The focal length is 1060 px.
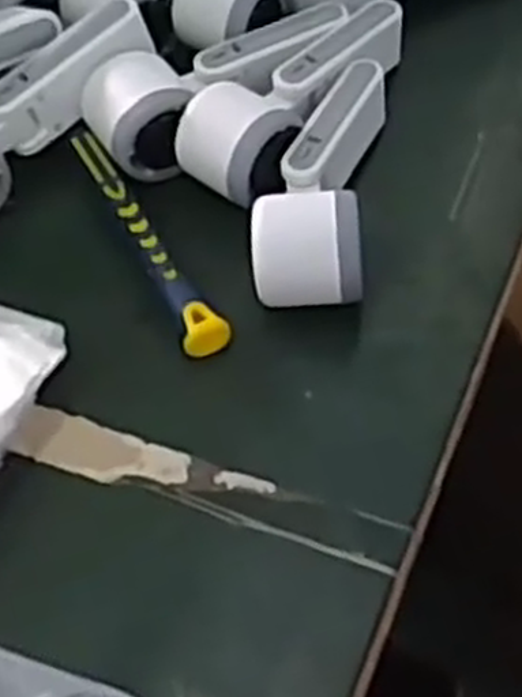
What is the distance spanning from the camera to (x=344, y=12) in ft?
2.075

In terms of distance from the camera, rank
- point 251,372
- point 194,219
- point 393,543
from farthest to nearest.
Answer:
point 194,219, point 251,372, point 393,543

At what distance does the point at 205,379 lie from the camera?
555mm

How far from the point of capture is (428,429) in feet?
1.691

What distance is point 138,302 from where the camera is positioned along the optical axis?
23.05 inches

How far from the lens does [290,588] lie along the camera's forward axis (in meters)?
0.488

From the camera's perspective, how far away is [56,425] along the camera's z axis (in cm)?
54.0

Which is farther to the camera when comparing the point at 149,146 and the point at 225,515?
the point at 149,146

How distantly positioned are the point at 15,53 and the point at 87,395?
0.657ft

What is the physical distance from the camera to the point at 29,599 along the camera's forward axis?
499mm

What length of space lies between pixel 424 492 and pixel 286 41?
10.91 inches

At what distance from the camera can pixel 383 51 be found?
2.075 ft

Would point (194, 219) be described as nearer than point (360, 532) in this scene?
No

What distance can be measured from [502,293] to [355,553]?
0.162 metres

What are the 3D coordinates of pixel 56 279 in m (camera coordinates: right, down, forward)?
(-0.111, -0.038, 0.605)

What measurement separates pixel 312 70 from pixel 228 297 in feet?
0.466

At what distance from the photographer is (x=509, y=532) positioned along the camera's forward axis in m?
1.034

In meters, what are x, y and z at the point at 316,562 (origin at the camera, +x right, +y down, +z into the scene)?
(0.026, 0.099, 0.493)

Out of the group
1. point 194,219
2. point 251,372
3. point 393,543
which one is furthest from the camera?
point 194,219

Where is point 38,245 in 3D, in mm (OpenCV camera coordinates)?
(-125, -59, 624)

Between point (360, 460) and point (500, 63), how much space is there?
29.1 cm

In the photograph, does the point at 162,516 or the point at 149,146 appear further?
the point at 149,146

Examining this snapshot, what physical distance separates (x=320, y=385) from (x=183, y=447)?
74mm
